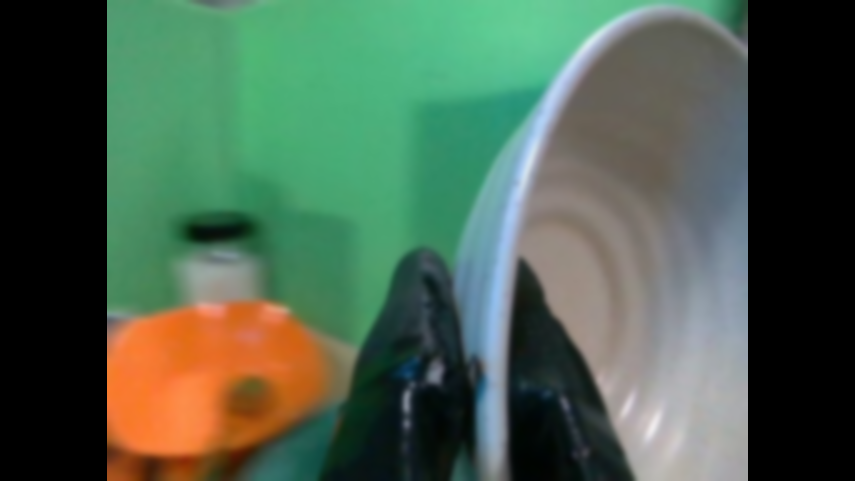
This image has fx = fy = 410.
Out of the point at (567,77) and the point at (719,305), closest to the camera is the point at (567,77).
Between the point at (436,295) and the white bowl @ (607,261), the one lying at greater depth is the white bowl @ (607,261).
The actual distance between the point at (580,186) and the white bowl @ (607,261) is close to 1.3 inches.
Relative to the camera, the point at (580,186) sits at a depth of 5.1 inches.
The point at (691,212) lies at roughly 5.7 inches from the camera.
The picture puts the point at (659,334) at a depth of 6.1 inches.
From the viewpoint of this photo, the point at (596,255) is 5.6 inches away.
